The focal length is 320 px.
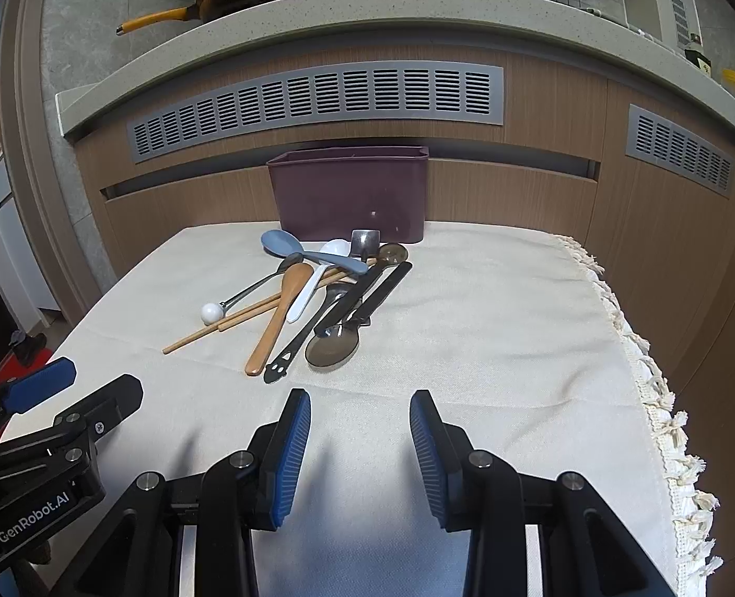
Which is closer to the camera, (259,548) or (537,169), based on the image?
(259,548)

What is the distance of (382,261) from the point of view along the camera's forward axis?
338mm

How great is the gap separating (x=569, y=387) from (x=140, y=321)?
1.314 ft

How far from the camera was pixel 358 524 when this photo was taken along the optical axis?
0.444ft

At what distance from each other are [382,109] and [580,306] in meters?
0.320

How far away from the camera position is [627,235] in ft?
1.224

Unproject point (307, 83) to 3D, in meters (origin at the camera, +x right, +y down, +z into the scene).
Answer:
(-0.075, -0.280, 0.344)

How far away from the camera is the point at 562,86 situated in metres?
0.287

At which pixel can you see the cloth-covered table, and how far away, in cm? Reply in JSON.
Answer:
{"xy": [492, 379], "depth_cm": 20.8}

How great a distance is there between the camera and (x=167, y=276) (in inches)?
13.88

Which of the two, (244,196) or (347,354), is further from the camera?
(244,196)

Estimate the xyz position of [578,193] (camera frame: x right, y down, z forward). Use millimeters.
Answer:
(295, -151, 363)

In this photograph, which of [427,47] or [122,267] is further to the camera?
[122,267]

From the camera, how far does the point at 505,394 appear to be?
0.196 m

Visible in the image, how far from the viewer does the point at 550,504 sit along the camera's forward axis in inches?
2.37

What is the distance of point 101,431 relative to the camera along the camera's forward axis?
0.301ft

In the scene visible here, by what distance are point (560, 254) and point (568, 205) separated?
9.3 centimetres

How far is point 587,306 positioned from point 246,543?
0.322 m
